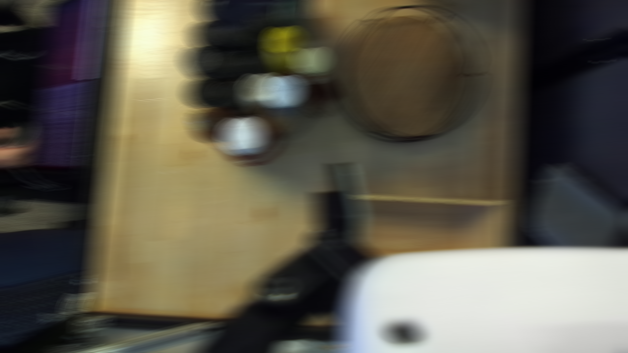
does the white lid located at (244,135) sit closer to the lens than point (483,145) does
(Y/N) Y
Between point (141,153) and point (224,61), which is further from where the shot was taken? point (141,153)
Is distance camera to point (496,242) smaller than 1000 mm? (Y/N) Y
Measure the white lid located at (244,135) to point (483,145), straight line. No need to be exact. 445 mm
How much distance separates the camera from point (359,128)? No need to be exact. 645 mm
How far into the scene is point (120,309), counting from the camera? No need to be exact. 628 mm
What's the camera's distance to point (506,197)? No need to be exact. 635 mm
